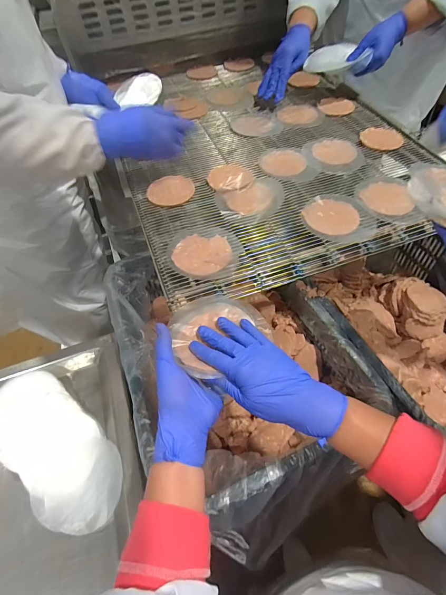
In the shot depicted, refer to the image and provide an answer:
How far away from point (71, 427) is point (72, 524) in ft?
0.43

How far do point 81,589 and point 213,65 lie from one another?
116.6 cm

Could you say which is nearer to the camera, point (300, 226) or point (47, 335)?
point (300, 226)

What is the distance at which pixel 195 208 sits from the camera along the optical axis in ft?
1.84

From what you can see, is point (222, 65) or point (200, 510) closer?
point (200, 510)

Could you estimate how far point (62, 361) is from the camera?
0.60 meters

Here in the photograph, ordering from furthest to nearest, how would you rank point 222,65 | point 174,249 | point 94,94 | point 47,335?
point 47,335 → point 222,65 → point 94,94 → point 174,249

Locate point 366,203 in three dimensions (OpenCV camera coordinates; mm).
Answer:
(253, -165, 547)

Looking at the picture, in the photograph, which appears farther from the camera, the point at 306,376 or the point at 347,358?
the point at 347,358

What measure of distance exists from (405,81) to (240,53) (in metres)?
0.47

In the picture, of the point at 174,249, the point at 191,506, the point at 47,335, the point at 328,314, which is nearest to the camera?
the point at 191,506

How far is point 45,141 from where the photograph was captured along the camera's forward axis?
45.1 centimetres

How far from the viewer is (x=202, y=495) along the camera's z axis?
31.7 cm

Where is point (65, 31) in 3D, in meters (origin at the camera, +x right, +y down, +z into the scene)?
(-0.375, -0.632, 0.741)

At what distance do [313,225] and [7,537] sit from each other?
648 mm

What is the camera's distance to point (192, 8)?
0.79 meters

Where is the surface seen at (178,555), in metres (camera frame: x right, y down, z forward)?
(-0.039, 0.231, 0.279)

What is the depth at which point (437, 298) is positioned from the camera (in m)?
0.65

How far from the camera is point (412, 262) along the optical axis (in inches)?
30.27

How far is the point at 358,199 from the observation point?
55.0 cm

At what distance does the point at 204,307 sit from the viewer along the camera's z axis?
1.424 ft

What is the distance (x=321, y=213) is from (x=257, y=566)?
57.5 centimetres

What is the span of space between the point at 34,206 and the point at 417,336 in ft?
2.78
